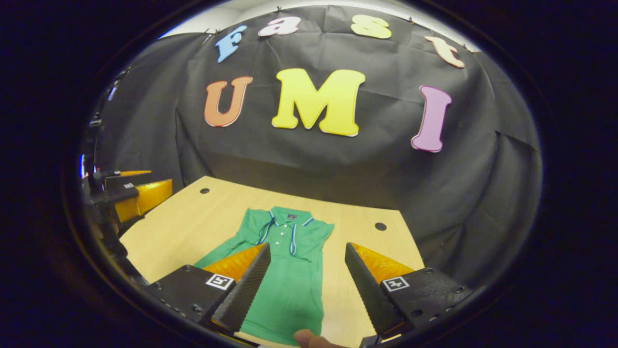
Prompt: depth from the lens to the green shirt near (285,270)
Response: That's 0.338 metres.

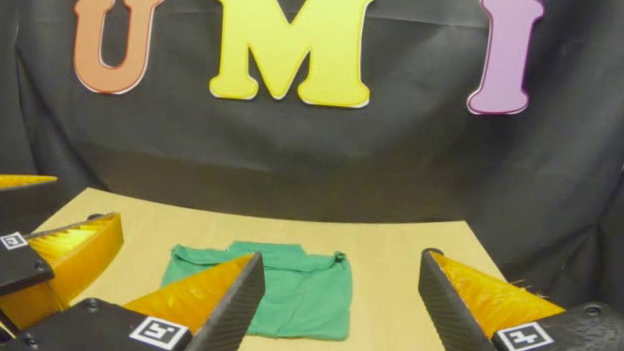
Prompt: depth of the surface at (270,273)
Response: That's 0.633 metres.

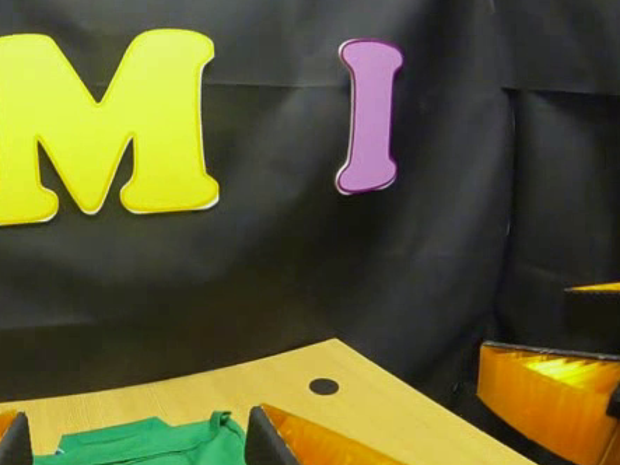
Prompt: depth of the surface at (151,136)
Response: That's 0.574 metres.

